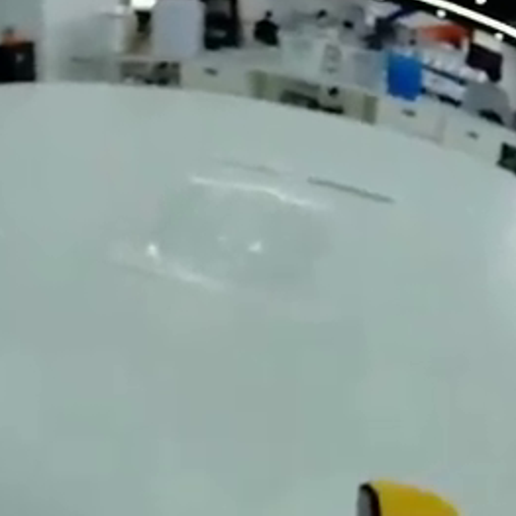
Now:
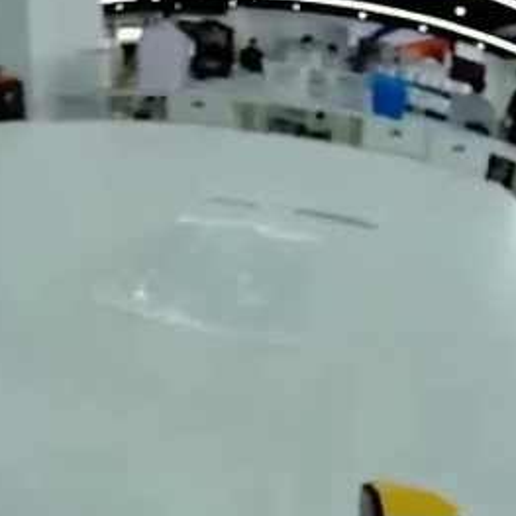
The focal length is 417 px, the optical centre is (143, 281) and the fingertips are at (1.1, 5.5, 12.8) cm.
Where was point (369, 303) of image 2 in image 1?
[381, 277]
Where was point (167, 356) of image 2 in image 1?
[178, 316]
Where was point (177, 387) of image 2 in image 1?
[188, 348]
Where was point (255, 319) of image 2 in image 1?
[266, 284]
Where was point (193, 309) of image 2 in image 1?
[204, 269]
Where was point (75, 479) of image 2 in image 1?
[83, 445]
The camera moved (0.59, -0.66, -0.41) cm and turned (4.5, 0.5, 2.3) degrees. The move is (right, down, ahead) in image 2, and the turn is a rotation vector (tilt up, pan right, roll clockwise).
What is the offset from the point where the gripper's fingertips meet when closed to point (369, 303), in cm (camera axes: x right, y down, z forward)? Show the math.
Match in image 1: (381, 277)
Lens distortion: too large to triangulate
Depth by eye ≈ 31.9 cm
Right of the camera ≈ 19.4 cm
Down from the camera ≈ 1.8 cm
From the fingertips = (right, down, depth) - fingertips = (19.4, 1.8, 31.9) - (1.1, 5.5, 12.8) = (18.3, -3.7, 19.1) cm
If I closed now, would that point be between the fingertips? no
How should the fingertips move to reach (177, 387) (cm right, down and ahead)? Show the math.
Match in image 1: (188, 348)
Lens distortion: small
Without the rotation = (188, 348) rotated by (-4.5, -0.5, -2.3) degrees = (188, 380)
Disparity in x = 188 - 177 = 11 px
Pixels from centre = 188 - 143 = 45 px
Depth = (focal length × move right - pixels from centre × move ahead) / disparity = (417 × 0.59 - 45 × (-0.41)) / 11 = (246.03 - (-18.45)) / 11 = 264.48 / 11 = 24.0 cm
Right of the camera ≈ 2.0 cm
Down from the camera ≈ 6.3 cm
From the fingertips = (right, down, depth) - fingertips = (2.0, 6.3, 24.0) - (1.1, 5.5, 12.8) = (0.9, 0.8, 11.2) cm
If I closed now, would that point be between the fingertips? no
